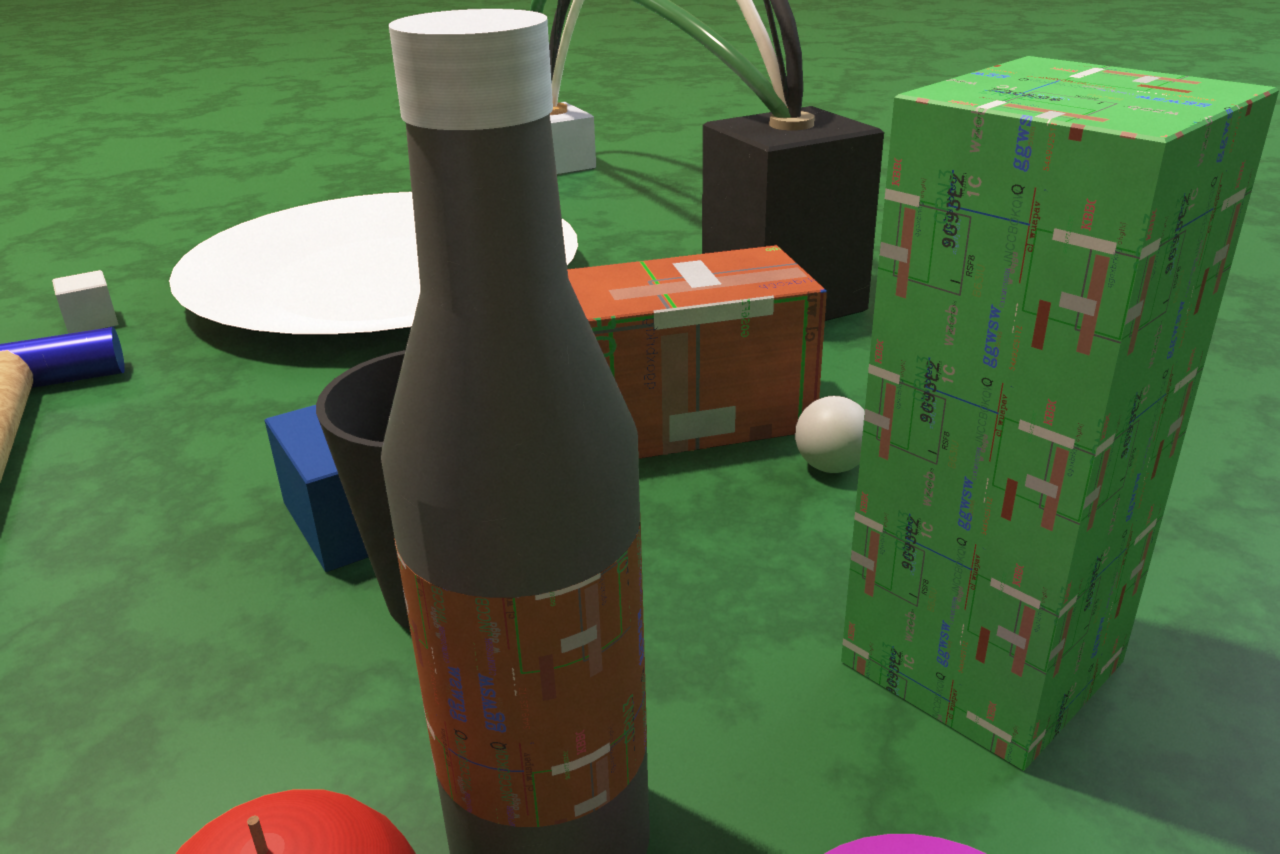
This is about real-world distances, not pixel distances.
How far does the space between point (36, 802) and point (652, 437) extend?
282mm

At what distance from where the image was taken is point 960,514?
0.310m

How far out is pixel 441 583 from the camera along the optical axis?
0.765 ft

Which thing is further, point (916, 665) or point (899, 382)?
point (916, 665)

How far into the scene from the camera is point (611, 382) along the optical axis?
236 mm

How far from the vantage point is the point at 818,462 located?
471 mm

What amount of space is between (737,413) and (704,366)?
32 millimetres

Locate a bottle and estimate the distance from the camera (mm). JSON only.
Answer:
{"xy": [512, 467], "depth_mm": 218}

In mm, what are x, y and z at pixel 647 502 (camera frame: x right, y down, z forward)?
(3, 34, 467)

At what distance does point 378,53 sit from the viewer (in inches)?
57.70

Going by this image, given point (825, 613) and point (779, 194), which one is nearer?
point (825, 613)

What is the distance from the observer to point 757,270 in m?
0.503

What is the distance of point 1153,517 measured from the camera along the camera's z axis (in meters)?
0.331

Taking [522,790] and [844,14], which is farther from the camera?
[844,14]

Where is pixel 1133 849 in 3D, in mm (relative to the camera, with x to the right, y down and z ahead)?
(144, 123, 304)

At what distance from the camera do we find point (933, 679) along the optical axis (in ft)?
1.126

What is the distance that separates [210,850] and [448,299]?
5.48 inches

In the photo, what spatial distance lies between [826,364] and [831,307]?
6.0 centimetres
